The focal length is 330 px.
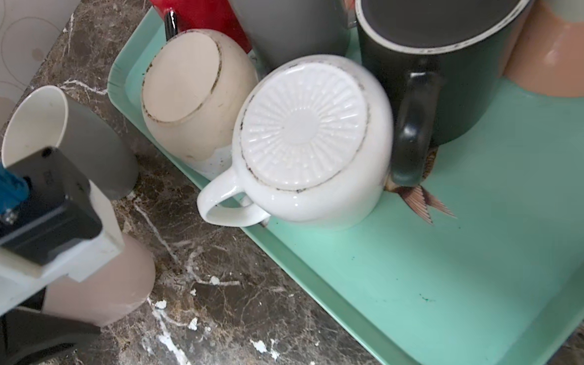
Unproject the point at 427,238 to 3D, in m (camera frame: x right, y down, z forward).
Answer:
(0.088, 0.037, 0.239)

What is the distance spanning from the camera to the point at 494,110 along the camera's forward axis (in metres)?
0.254

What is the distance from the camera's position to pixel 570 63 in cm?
22.9

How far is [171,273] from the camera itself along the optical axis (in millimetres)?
289

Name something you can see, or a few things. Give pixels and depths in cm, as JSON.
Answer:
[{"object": "tray", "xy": [482, 276], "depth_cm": 22.4}]

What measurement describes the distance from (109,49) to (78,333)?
1.180 ft

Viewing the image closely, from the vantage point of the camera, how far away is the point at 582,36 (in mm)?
211

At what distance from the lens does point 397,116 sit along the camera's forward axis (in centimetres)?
20.1

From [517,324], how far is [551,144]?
0.107 m

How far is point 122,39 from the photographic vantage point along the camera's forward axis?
0.414m

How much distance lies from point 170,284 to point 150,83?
165 mm

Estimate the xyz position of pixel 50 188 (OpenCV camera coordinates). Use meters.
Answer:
(-0.089, 0.002, 0.110)

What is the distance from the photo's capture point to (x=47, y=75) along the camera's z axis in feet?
1.464

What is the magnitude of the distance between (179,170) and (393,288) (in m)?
0.216

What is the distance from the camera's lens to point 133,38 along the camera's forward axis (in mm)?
377

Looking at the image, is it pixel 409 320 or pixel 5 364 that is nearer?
pixel 5 364

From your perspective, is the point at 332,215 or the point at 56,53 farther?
the point at 56,53

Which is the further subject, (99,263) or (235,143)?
(235,143)
